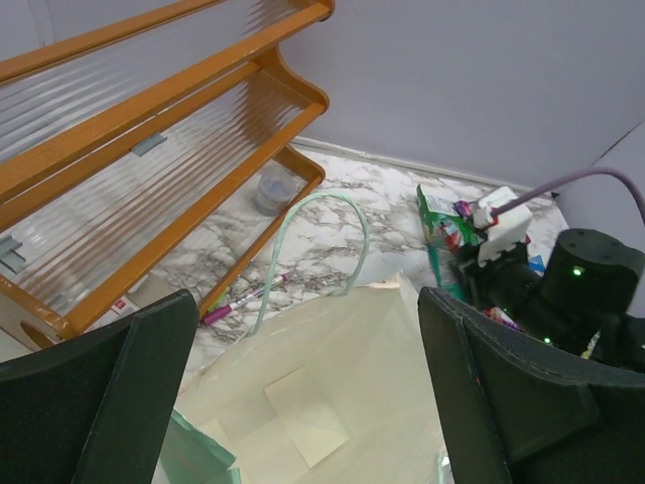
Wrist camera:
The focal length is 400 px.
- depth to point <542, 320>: 15 inches.
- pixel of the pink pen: <247, 299>
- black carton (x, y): No black carton in view.
